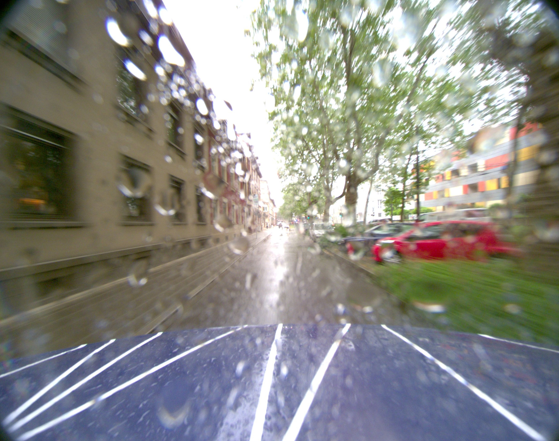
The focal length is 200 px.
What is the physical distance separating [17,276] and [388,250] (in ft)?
27.7

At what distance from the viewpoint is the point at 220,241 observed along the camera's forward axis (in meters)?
14.0

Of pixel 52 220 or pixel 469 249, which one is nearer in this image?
pixel 52 220

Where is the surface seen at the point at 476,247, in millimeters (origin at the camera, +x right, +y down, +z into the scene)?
(5131, 700, 5180)

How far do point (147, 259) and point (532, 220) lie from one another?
9.06m

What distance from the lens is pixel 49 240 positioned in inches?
153

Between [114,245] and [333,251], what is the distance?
828cm

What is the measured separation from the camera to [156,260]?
276 inches

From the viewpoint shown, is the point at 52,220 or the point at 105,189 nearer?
the point at 52,220

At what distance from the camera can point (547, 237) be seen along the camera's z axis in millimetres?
2911

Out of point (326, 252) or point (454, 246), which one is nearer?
point (454, 246)

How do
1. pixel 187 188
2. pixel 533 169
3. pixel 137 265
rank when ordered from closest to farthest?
1. pixel 533 169
2. pixel 137 265
3. pixel 187 188

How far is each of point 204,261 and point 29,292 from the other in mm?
5285

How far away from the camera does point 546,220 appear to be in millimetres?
2949

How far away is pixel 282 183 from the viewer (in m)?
35.4

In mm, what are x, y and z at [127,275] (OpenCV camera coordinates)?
(-4317, 1563, 5697)

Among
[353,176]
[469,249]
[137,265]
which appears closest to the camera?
[469,249]

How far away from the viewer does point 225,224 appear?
15.4 m

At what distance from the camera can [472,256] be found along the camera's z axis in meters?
5.20

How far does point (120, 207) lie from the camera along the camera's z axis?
5.66 meters

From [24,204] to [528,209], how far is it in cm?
875

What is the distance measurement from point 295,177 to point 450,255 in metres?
33.8

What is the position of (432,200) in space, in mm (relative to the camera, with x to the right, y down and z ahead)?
(27955, -3694, 36630)
